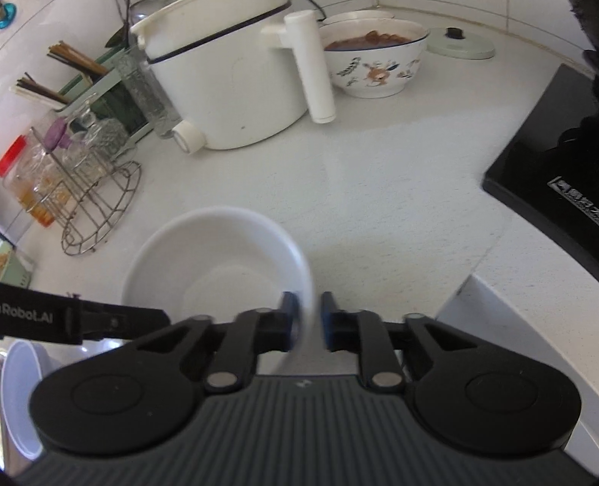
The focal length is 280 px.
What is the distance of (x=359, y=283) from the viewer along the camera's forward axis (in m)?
0.178

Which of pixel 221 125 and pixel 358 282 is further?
pixel 221 125

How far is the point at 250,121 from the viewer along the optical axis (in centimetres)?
26.6

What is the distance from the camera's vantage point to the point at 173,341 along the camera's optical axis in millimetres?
75

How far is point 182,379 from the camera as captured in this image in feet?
0.175

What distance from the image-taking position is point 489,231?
0.169 metres

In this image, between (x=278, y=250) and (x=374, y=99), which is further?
(x=374, y=99)

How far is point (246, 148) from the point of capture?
0.293m

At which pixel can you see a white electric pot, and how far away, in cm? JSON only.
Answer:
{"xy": [233, 80], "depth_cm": 22.4}

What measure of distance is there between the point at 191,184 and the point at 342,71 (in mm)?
201

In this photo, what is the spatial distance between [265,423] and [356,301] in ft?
0.446

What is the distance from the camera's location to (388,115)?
265 millimetres

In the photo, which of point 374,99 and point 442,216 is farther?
point 374,99

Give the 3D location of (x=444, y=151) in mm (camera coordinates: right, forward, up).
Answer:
(132, 220, 82)

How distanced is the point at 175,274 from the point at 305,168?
14.9 centimetres

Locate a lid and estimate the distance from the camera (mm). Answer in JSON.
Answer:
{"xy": [462, 44], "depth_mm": 316}

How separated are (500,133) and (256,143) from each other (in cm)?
26.3

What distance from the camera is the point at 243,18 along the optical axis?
18.0 cm

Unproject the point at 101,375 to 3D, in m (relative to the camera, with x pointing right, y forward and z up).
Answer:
(-0.045, 0.047, -0.031)

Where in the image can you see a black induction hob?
[552, 164]
